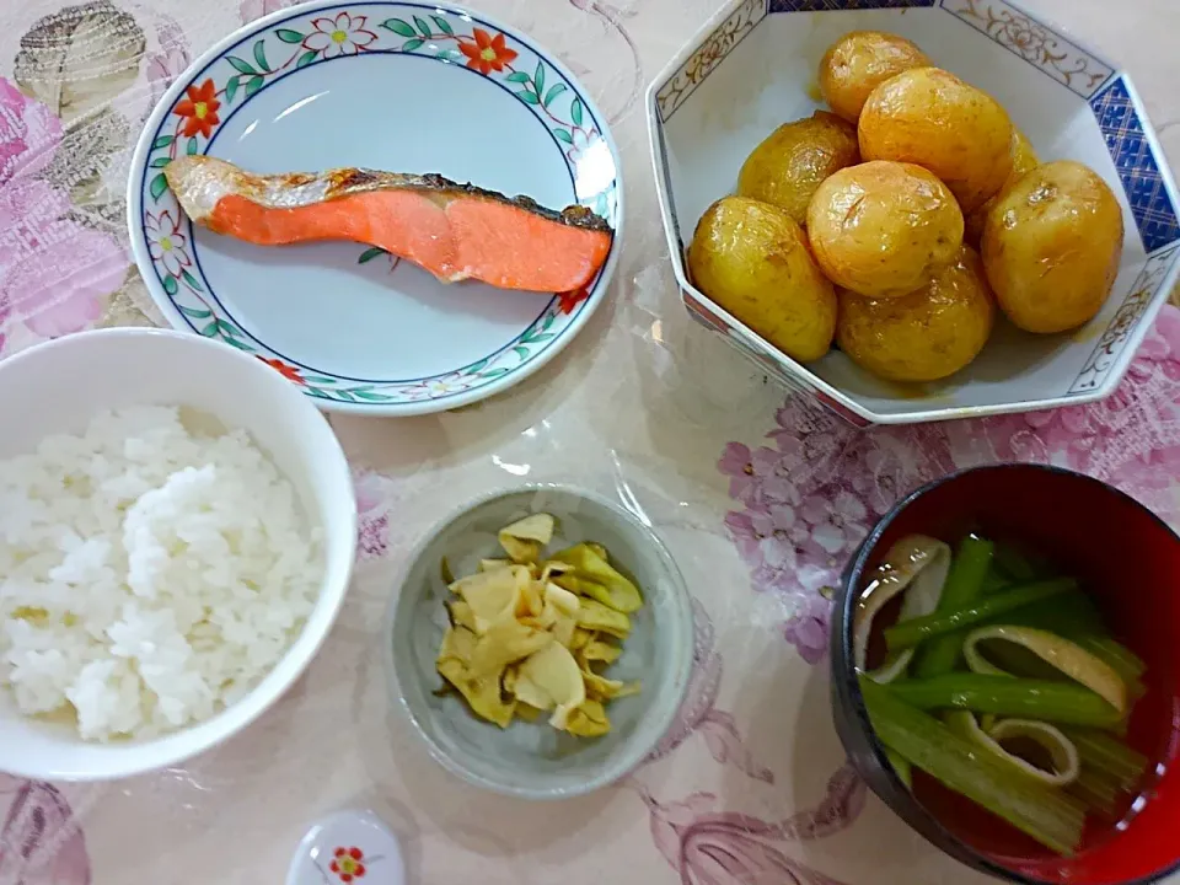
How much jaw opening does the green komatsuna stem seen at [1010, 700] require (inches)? For the green komatsuna stem seen at [1010, 700], the width is 0.4 inches.
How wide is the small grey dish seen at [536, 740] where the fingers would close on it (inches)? The real width of the small grey dish seen at [536, 740] is roughly 3.7 inches.
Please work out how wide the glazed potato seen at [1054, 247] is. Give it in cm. To grasp the glazed potato seen at [1054, 247], the gripper must open about 4.1 centimetres.
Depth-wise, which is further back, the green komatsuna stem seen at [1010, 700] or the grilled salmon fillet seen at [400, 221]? Of the green komatsuna stem seen at [1010, 700] and the grilled salmon fillet seen at [400, 221], the one farther from the camera is the grilled salmon fillet.
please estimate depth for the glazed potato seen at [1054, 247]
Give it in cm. The z-distance from the camera to the glazed potato seen at [1054, 247] is 35.9 centimetres.
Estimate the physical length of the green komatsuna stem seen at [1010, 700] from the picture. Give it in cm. The longest side of the green komatsuna stem seen at [1010, 700] is approximately 6.7 centimetres.
